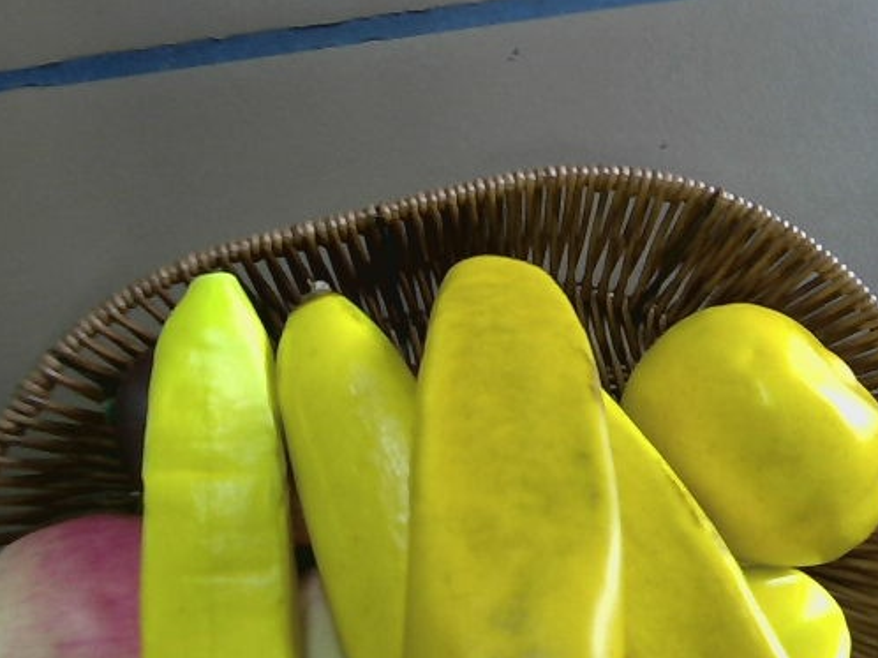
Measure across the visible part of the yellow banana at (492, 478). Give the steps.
Real span ≈ 3.4 cm
Edge pixels: (413, 478), (612, 478)
Apparent span = 612 - 413 = 199 px
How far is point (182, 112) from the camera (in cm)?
30.4
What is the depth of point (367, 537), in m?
0.158
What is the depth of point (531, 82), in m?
0.306
